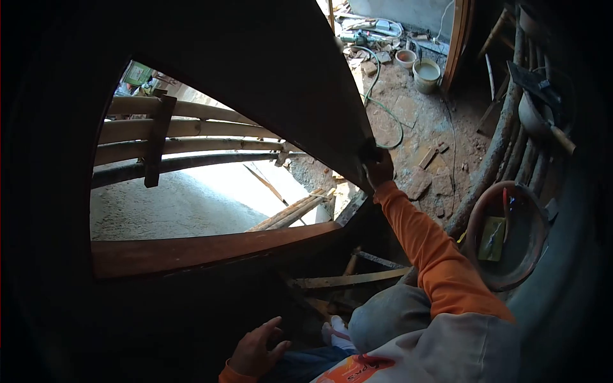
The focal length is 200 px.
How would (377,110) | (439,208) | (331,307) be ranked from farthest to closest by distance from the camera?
1. (377,110)
2. (439,208)
3. (331,307)

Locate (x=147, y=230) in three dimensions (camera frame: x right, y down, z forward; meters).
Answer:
(-0.781, 0.165, 0.698)

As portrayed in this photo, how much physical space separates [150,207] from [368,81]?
102.23 inches

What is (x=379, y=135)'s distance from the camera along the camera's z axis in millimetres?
2039

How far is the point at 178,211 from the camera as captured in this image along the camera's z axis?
0.974 m

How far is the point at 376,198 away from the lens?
458mm

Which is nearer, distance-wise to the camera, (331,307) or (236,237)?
(236,237)

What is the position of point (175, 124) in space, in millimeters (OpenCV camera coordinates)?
(-378, -203, 430)

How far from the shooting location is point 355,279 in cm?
82.6

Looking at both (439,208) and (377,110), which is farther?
(377,110)

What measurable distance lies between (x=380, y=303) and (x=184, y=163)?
689 mm

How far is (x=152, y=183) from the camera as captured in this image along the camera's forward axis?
438 millimetres

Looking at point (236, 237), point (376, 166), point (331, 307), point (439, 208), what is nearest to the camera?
point (376, 166)

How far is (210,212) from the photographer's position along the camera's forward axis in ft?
4.094

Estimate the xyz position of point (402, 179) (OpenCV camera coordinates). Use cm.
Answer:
(98.1, -17.9, 190.3)

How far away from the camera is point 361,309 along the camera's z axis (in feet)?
0.801

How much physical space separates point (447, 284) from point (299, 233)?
2.411ft

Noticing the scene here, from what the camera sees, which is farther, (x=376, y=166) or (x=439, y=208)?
(x=439, y=208)

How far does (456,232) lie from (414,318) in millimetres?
379

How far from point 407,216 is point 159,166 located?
0.652 metres

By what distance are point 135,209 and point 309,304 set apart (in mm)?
970

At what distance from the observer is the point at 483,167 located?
0.408 m

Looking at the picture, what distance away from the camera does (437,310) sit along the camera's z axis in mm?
182
